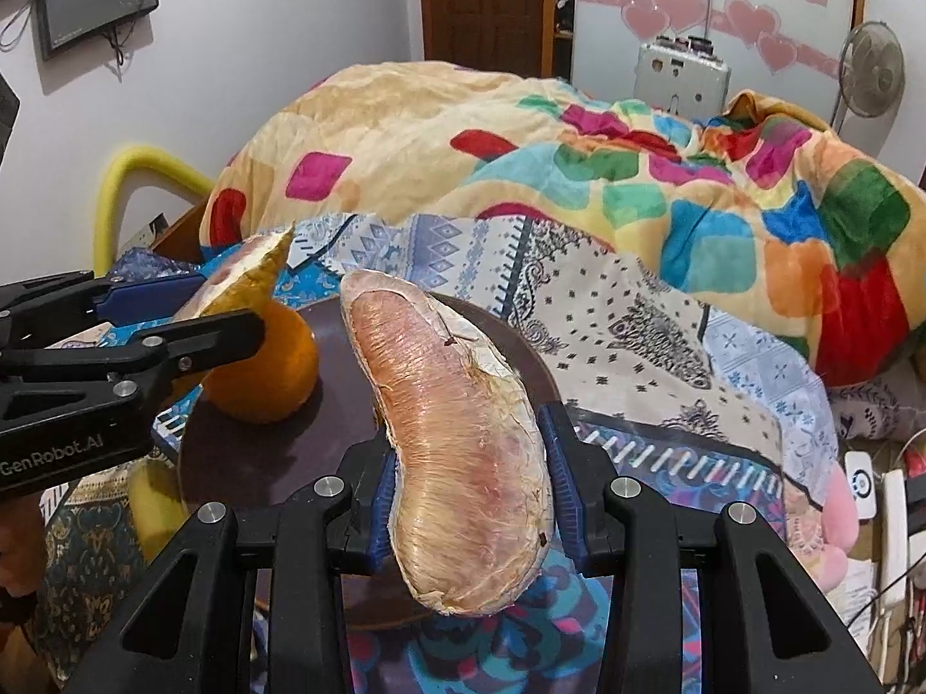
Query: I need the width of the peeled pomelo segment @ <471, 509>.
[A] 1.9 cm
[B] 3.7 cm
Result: [B] 3.7 cm
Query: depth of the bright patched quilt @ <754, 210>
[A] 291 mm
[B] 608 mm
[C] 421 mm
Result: [C] 421 mm
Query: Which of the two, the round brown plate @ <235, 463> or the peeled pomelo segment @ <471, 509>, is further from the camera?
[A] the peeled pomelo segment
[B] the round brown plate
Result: [B] the round brown plate
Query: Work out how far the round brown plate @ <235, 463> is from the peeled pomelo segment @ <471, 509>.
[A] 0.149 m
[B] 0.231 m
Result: [A] 0.149 m
